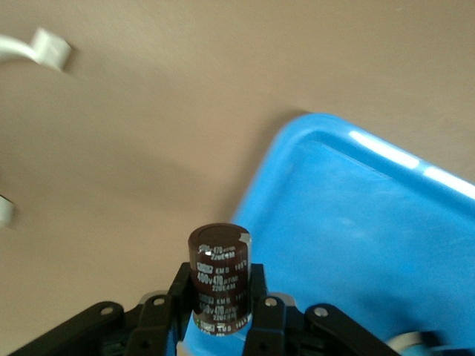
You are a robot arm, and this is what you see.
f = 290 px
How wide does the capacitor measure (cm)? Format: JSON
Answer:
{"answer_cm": 2.7}
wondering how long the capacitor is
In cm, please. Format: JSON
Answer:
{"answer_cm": 5.2}
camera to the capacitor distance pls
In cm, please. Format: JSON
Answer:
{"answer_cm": 12.7}
